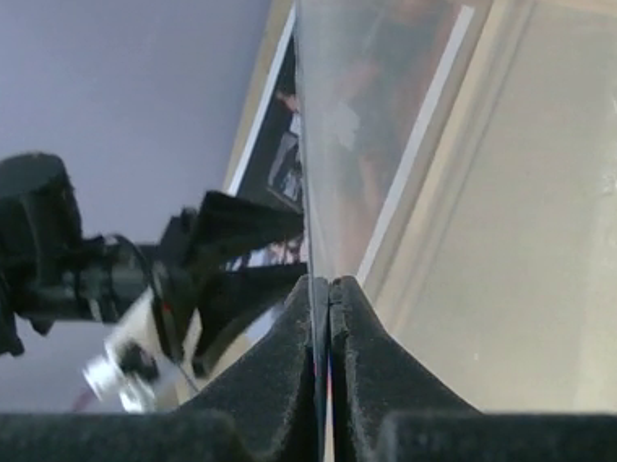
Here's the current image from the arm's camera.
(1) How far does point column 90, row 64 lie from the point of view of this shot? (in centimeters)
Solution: 81.9 centimeters
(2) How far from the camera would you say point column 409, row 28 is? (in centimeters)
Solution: 61.2 centimeters
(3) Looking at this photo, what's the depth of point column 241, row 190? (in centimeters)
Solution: 84.5 centimeters
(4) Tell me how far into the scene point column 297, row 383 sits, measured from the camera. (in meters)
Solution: 0.088 meters
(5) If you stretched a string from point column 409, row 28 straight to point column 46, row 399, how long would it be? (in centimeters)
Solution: 65.7 centimeters
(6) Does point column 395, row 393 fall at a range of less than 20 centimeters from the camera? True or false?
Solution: True
